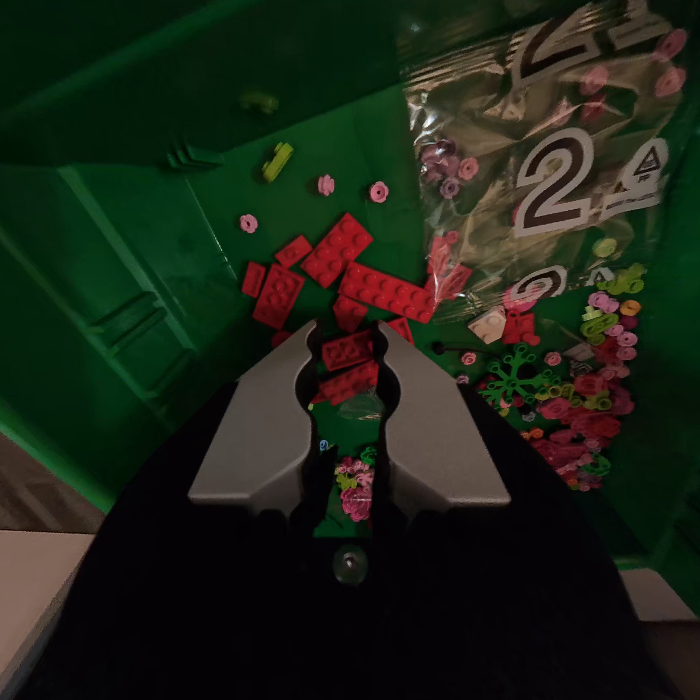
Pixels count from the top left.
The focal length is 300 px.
What margin of depth does pixel (336, 486) have over pixel (525, 486)?
[A] 158 millimetres [B] 269 millimetres
[A] 158 millimetres
What margin of depth does pixel (306, 392) have over pixel (366, 18)?
[A] 149 millimetres [B] 20 millimetres [C] 39 millimetres [D] 76 millimetres
[C] 39 millimetres
What margin of depth does pixel (302, 339) have over pixel (117, 437)?
[A] 32 millimetres [B] 63 millimetres [C] 123 millimetres
[A] 32 millimetres
Pixel (532, 99) is how far from the camera?
[A] 48 millimetres [B] 101 millimetres
[B] 101 millimetres
Please compute the straight-line distance between pixel (525, 486) and pixel (532, 99).
[A] 320 millimetres [B] 119 millimetres [C] 73 millimetres [D] 195 millimetres
[B] 119 millimetres
Compute the norm of the vector from pixel (336, 486) to pixel (366, 18).
[A] 758 millimetres [B] 234 millimetres [C] 421 millimetres
[B] 234 millimetres
Determine the distance from pixel (117, 437) to pixel (302, 339).
[A] 133 millimetres [B] 284 millimetres [C] 62 millimetres
[C] 62 millimetres
